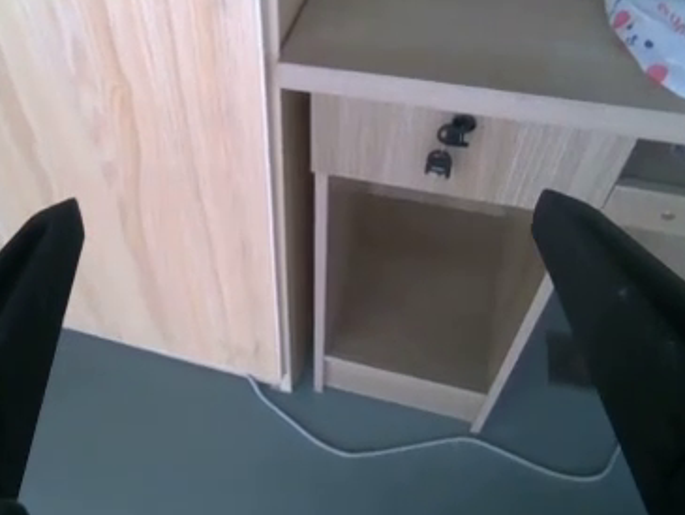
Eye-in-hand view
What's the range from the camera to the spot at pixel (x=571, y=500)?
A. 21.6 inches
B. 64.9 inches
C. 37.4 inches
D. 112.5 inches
C
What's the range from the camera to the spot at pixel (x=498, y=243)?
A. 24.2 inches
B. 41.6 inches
B
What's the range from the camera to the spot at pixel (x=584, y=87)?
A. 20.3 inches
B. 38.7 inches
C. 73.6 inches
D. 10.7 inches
A
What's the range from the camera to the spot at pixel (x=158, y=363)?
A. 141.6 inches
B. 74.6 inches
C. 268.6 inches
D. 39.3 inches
D
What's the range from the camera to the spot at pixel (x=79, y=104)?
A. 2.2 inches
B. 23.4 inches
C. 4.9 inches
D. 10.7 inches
B
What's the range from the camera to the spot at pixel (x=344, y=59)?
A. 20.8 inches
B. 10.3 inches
A
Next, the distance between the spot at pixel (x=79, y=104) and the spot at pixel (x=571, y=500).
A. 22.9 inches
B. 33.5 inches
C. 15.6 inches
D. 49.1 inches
B
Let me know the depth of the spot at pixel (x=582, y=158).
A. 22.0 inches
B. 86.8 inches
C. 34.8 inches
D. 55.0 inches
A
